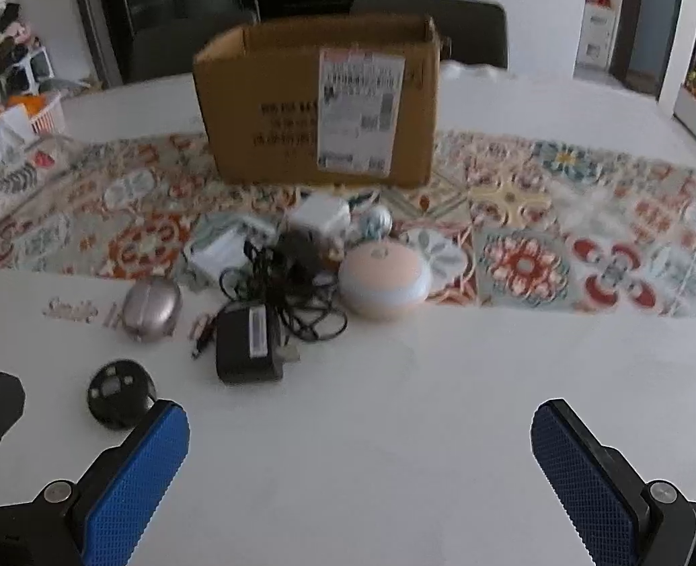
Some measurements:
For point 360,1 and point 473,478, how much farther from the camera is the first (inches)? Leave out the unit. 22.7
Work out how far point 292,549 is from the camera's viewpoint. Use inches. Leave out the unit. 8.1
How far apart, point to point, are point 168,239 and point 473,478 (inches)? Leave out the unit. 13.9
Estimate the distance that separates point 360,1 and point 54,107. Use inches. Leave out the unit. 27.9
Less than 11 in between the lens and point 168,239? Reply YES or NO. NO
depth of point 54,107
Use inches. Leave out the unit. 24.6
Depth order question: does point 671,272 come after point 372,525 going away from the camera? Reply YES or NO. YES
